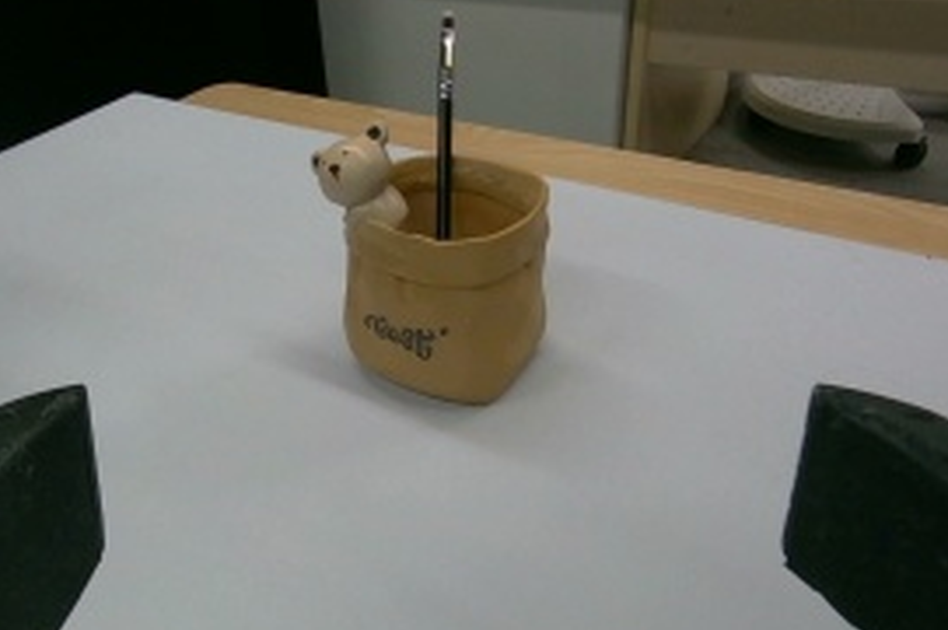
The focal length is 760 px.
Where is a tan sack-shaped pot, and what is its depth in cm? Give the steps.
Pixel: (442, 299)
Edge pixels: (349, 275), (541, 282)
Apparent size = √((541 - 349)² + (282 - 275)²) = 192 px
True size ≈ 7.4 cm
Depth = focal length × true size / apparent size = 760 × 7.4 / 192 = 29.3 cm
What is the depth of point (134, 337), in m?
0.375
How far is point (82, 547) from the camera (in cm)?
8.6
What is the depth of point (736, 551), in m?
0.241
